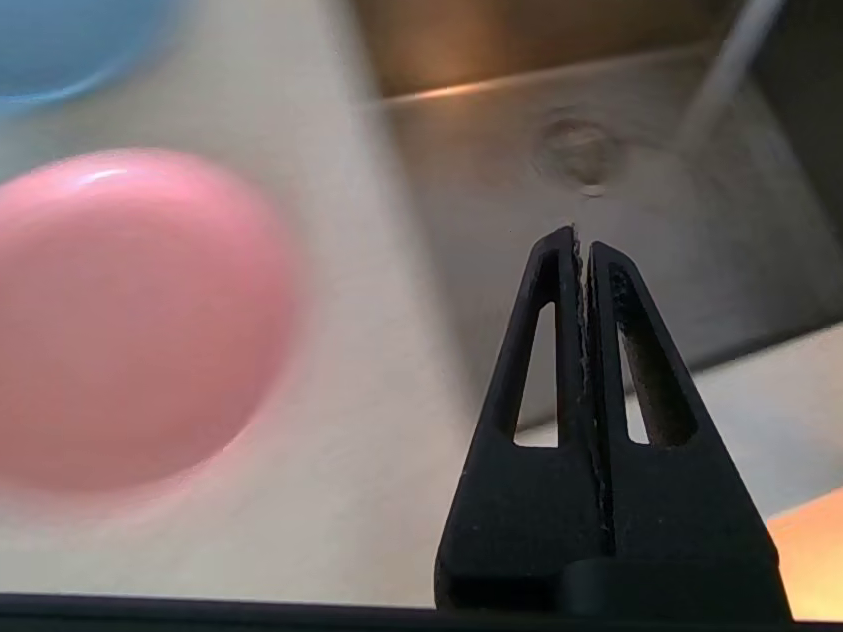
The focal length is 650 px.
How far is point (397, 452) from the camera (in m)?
0.377
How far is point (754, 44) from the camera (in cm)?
77.6
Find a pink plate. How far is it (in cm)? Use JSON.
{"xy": [91, 320], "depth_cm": 36.7}
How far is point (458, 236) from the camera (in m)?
0.660
